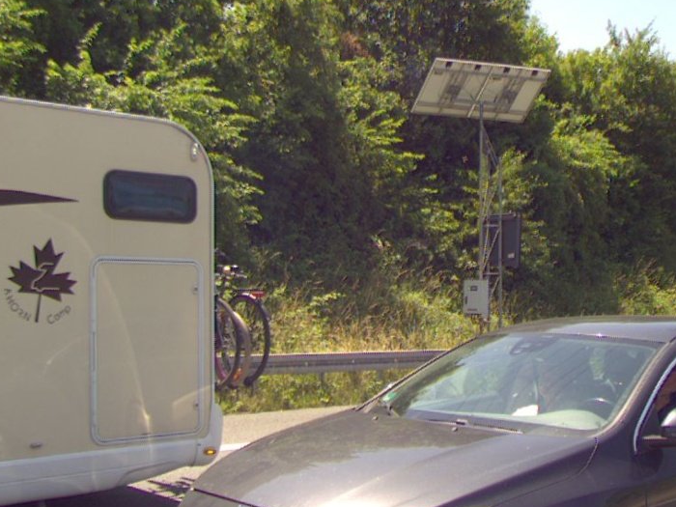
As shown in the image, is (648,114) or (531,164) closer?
(531,164)

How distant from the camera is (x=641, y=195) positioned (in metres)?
33.7

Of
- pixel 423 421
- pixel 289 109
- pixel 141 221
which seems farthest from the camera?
pixel 289 109

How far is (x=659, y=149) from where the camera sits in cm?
3528

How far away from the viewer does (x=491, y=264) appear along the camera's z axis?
68.7 feet

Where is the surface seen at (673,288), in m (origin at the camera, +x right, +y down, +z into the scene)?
(10.62, 1.06, 29.96)

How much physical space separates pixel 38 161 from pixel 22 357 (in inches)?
47.4

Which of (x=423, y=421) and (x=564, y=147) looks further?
(x=564, y=147)

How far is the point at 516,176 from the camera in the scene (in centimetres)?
2492

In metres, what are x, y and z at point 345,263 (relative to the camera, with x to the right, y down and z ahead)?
(0.19, 0.22, 22.35)

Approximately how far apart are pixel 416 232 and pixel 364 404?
19578mm

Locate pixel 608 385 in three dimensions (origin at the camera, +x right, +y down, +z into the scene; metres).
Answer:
(1.56, 0.73, 5.42)

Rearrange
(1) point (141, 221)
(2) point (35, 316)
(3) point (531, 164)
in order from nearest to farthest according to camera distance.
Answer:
(2) point (35, 316)
(1) point (141, 221)
(3) point (531, 164)

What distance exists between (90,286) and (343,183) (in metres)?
17.5

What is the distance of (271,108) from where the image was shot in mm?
22114

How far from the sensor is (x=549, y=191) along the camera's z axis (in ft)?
87.8

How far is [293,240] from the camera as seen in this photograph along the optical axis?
22.0 m

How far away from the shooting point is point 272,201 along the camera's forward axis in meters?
21.4

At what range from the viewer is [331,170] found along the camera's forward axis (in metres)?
23.9

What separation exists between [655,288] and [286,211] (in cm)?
1304

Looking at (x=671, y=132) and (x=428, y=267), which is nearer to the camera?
(x=428, y=267)

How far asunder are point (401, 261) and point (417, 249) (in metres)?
0.83

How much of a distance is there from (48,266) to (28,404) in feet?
2.81
